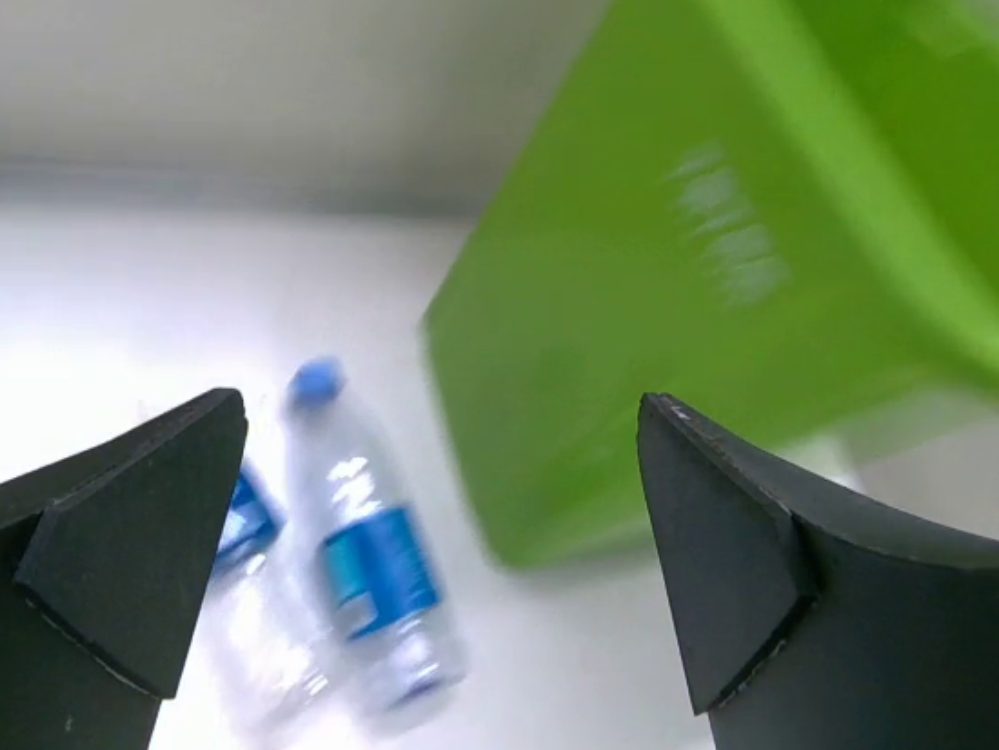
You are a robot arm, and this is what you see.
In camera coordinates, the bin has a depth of 27.9 centimetres.
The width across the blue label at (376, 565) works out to 5.9 centimetres.
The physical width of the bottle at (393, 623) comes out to 6.2 centimetres.
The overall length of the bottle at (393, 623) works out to 22.6 centimetres.
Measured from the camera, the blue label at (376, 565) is 43.2 centimetres away.
